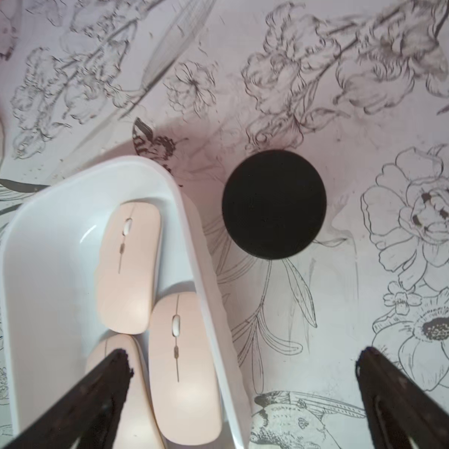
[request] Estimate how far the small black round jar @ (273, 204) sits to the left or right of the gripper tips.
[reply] 0.7 inches to the right.
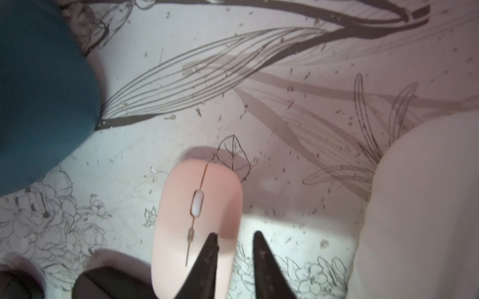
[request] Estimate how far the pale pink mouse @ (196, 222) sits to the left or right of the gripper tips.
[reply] 1.0 inches to the left.
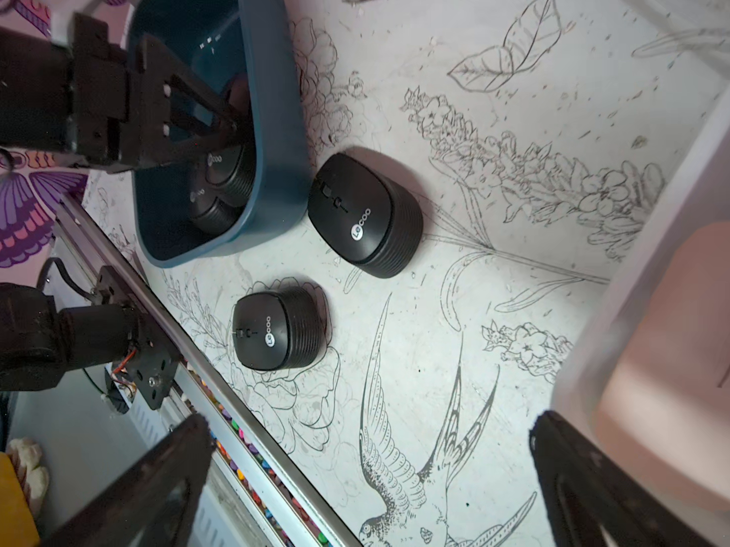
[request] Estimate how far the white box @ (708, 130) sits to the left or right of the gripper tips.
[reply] 4.1 inches to the right.
